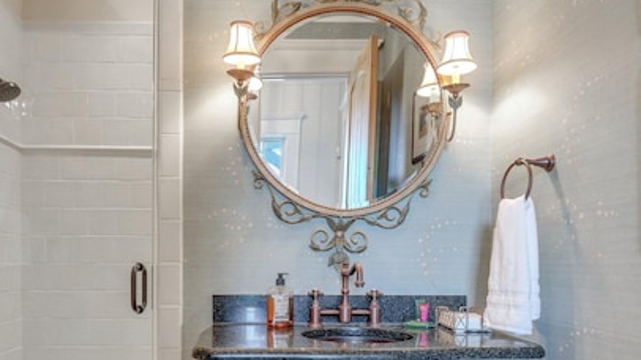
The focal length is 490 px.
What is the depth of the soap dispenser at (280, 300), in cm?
176.9
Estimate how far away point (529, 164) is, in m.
1.544
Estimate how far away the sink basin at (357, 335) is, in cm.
175.1
